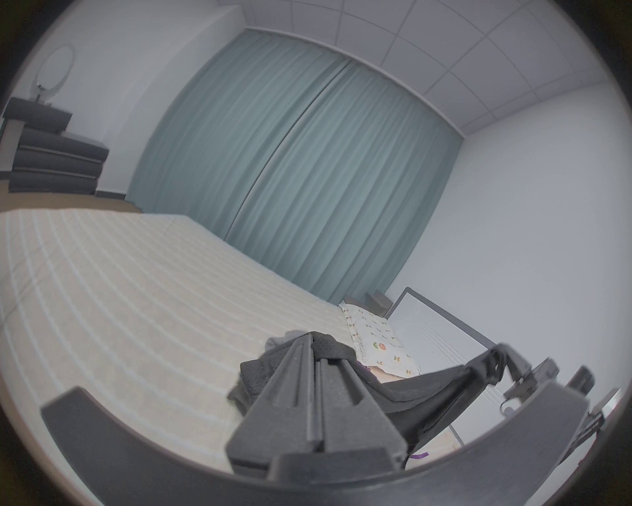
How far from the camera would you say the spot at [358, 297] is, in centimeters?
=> 178.5 centimeters from the camera.
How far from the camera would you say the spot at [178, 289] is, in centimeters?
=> 51.5 centimeters from the camera.
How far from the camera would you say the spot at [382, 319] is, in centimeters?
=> 134.2 centimeters from the camera.
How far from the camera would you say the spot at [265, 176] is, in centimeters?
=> 147.7 centimeters from the camera.
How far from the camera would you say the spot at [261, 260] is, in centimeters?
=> 159.7 centimeters from the camera.
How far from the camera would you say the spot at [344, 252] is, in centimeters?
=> 163.2 centimeters from the camera.
